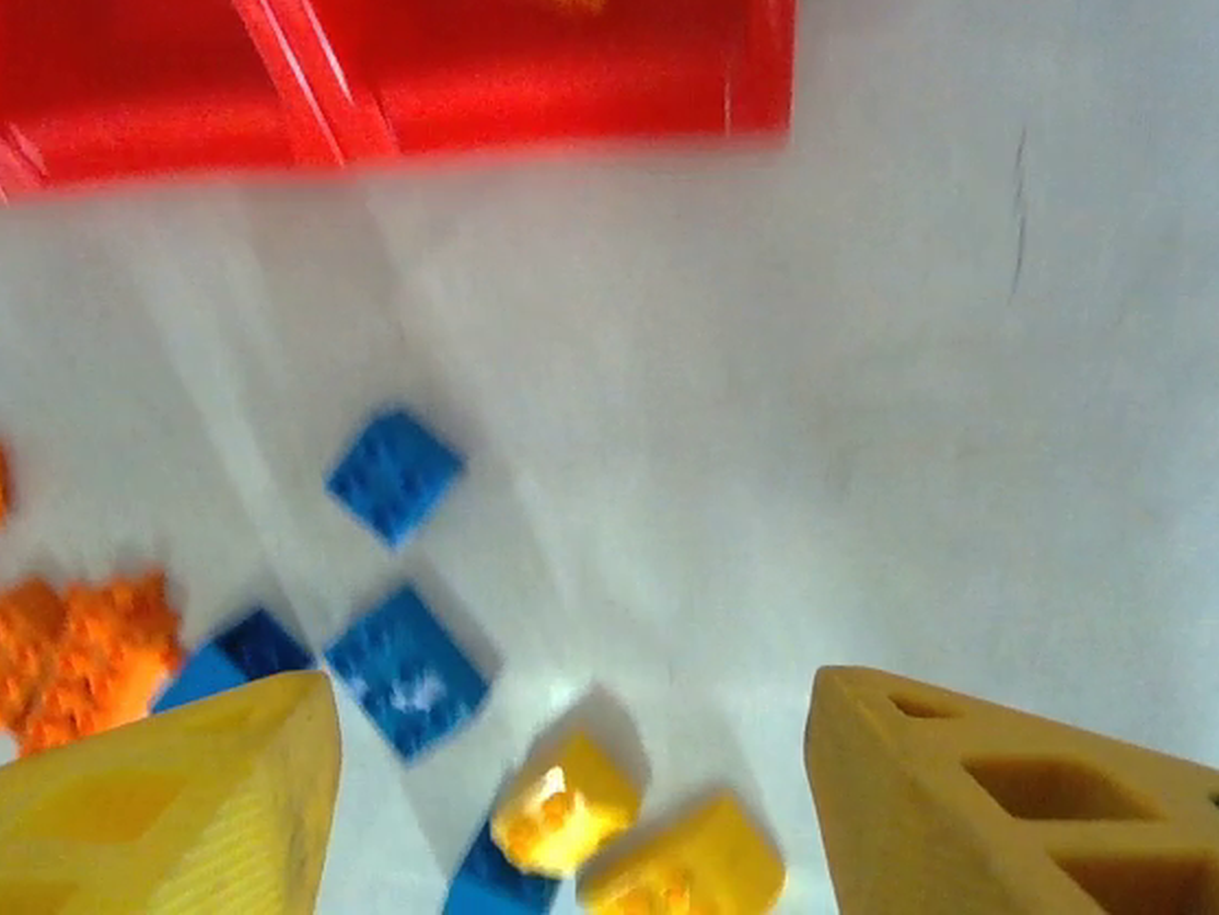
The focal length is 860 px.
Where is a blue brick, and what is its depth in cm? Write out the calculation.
Position in the image: (399, 662)
Edge pixels: (363, 618), (452, 730)
Span in the image = √((452 - 363)² + (730 - 618)²) = 143 px
Physical span ≈ 4.5 cm
Distance from the camera = focal length · physical span / span in the image = 860 · 4.5 / 143 = 27.1 cm
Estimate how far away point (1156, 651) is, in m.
0.239
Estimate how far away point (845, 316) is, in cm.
24.8
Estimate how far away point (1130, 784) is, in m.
0.065
